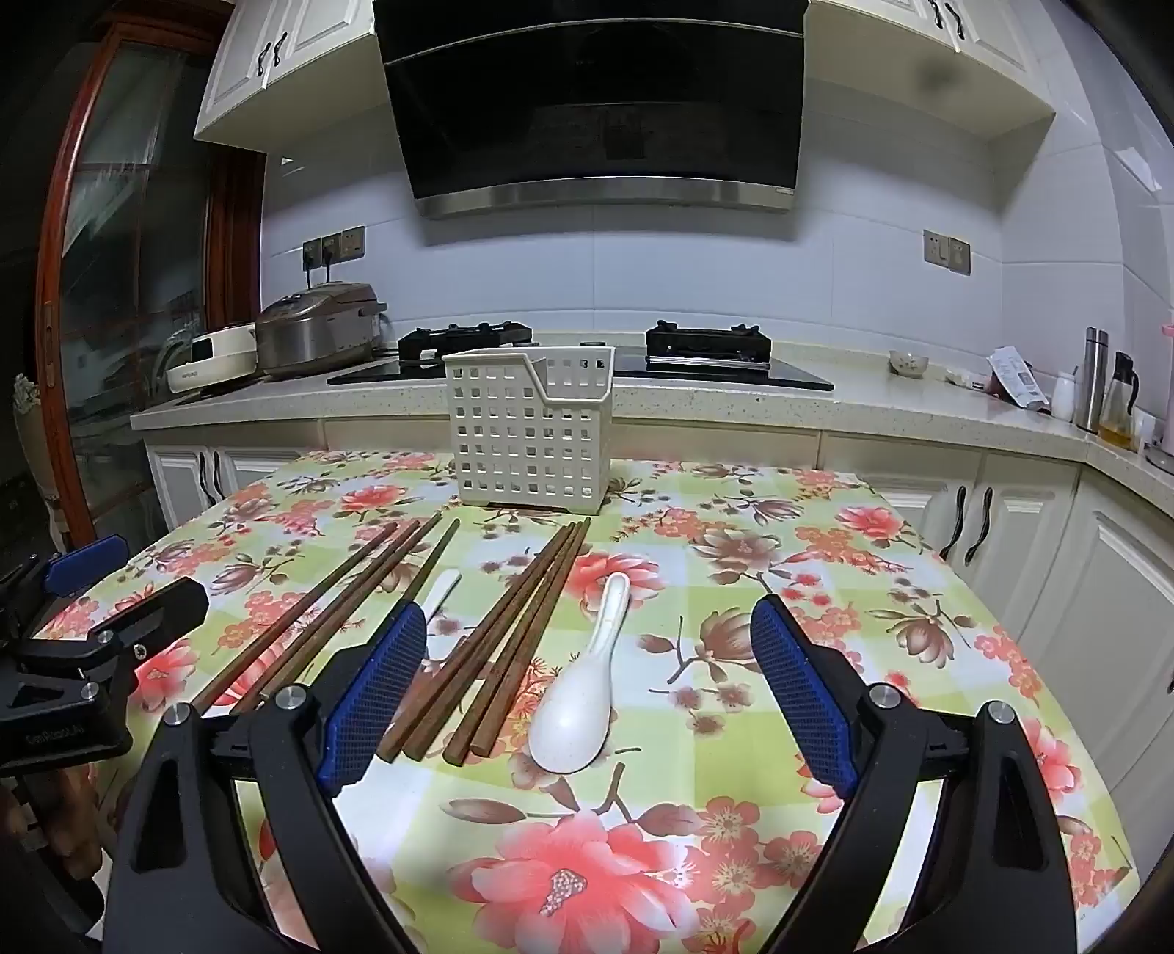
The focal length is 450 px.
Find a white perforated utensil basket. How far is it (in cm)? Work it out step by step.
Location: (527, 415)
Opposite edges: (450, 430), (610, 430)
Span in pixels = 610 - 450 = 160 px
Physical span ≈ 15.0 cm
Distance from the camera = focal length * physical span / span in pixels = 450 * 15.0 / 160 = 42.2 cm
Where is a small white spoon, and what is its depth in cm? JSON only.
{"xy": [572, 717], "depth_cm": 18.4}
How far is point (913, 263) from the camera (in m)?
0.865
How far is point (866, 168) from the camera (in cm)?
79.4
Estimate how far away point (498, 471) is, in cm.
42.2
